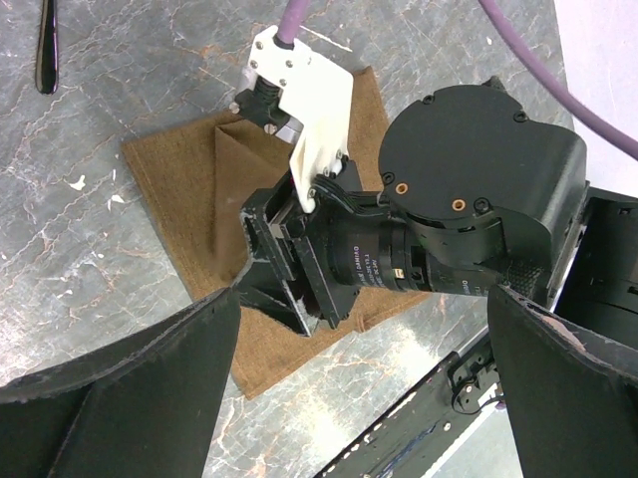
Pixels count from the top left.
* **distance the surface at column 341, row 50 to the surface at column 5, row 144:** 26.7cm
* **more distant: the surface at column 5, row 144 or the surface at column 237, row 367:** the surface at column 237, row 367
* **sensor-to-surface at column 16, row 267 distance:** 30.3cm
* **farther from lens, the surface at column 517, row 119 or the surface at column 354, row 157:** the surface at column 354, row 157
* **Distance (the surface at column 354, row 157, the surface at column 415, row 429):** 33.5cm
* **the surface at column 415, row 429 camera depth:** 51.2cm
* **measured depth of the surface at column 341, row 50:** 39.7cm
